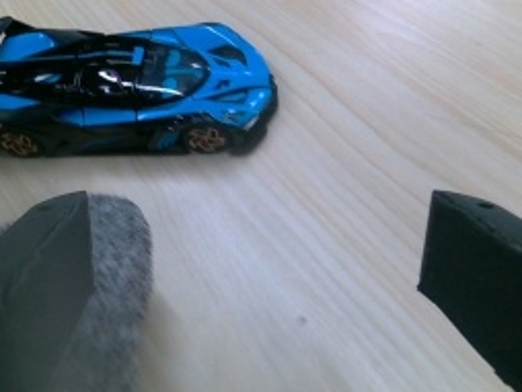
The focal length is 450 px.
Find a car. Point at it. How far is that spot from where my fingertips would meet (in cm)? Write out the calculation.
Where the fingertips would meet: at (252, 214), depth ≈ 11.2 cm
Car: at (161, 91), depth ≈ 20.3 cm
Forward = object depth − fingertip depth = 20.3 − 11.2 = 9.1 cm
Right of the fingertips ≈ -3.4 cm
Down from the fingertips ≈ -5.1 cm
Straight-line distance = √(forward² + right² + down²) = √(9.1² + (-3.4)² + (-5.1)²) = 11.0 cm
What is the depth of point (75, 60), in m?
0.21
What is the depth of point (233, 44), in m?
0.22
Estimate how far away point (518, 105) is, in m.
0.21
